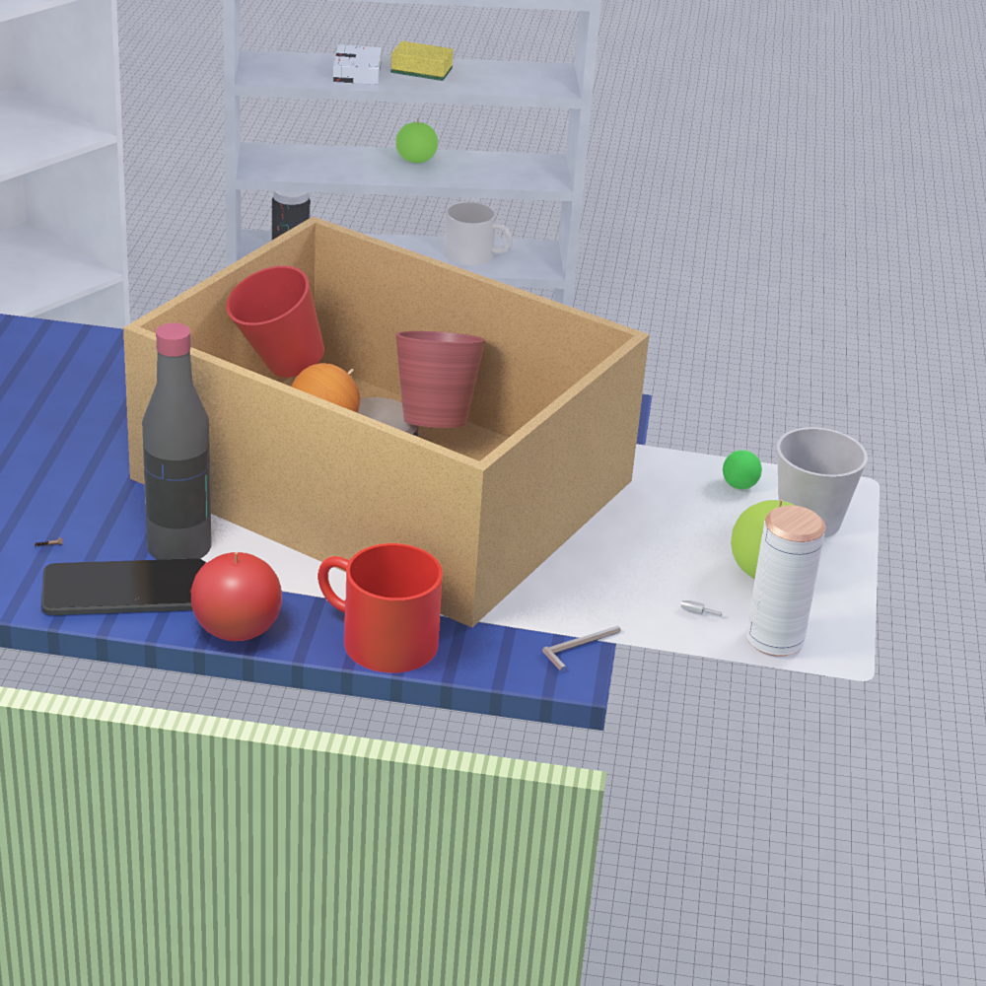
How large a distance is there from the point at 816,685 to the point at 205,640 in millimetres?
1370

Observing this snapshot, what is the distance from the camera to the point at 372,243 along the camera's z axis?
2091 mm

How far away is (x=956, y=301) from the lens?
156.68 inches

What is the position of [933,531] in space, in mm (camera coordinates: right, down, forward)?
(713, 63, 3309)

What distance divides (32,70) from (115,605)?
1316mm

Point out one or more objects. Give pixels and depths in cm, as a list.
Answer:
- mug (388, 620): 175.4 cm
- cup (278, 318): 197.0 cm

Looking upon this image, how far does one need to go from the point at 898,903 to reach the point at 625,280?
1.67 m

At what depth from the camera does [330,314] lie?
216.7 centimetres

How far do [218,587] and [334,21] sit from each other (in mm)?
3460

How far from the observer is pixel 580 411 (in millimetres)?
1887

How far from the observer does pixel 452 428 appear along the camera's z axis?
2.12 meters

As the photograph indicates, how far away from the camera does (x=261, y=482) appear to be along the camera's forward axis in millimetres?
1909

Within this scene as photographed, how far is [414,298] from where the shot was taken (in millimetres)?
2094

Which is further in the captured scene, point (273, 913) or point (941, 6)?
point (941, 6)

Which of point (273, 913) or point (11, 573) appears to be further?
point (11, 573)

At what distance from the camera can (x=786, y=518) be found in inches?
70.24

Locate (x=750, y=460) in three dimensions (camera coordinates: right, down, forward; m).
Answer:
(0.257, -0.032, 2.039)
